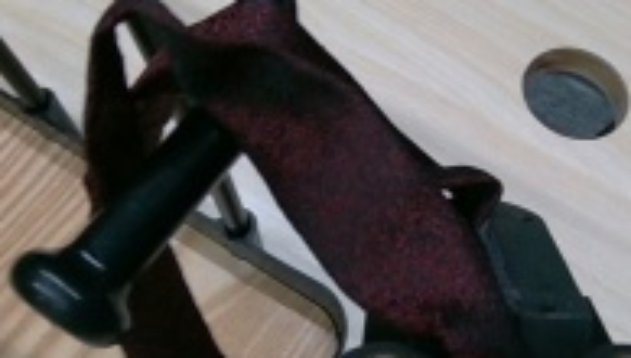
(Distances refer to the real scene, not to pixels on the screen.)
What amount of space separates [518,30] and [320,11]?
0.093 m

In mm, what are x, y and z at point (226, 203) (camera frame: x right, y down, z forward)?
(-28, 8, 232)

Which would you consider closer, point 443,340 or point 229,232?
point 443,340

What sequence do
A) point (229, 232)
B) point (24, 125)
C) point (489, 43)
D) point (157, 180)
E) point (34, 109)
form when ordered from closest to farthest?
point (157, 180) < point (229, 232) < point (34, 109) < point (24, 125) < point (489, 43)

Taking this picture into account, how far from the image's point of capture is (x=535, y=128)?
0.301 m

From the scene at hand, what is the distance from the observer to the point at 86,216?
0.277 meters

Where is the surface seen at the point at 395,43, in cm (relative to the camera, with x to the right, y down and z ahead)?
(3.7, -6.1, 32.3)

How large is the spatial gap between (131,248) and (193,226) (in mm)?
207

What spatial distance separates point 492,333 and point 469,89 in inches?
9.73

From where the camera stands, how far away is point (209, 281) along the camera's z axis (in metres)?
0.264

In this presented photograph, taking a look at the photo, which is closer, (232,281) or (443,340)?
(443,340)

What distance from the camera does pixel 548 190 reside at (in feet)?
0.941

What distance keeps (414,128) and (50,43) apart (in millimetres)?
162

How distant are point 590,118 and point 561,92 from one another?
0.019 metres

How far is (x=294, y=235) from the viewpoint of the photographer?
0.270 meters

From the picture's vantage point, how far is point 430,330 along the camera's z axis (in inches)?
3.02

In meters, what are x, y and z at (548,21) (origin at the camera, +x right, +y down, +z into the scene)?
(0.110, -0.075, 0.327)

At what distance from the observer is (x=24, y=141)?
0.957 ft

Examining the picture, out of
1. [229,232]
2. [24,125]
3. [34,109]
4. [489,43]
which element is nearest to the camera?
[229,232]

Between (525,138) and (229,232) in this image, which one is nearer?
(229,232)

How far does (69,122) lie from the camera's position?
0.932ft

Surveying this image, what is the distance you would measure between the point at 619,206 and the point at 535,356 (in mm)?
230

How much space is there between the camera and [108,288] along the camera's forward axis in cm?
6.7
